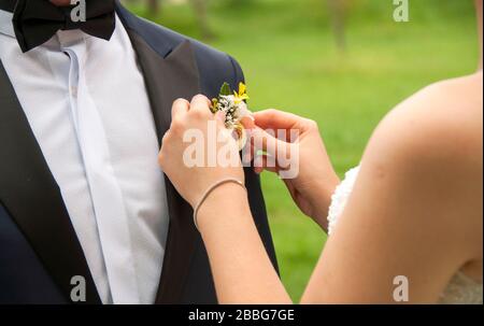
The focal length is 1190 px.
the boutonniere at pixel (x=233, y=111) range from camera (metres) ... 1.41
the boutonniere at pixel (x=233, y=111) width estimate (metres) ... 0.04
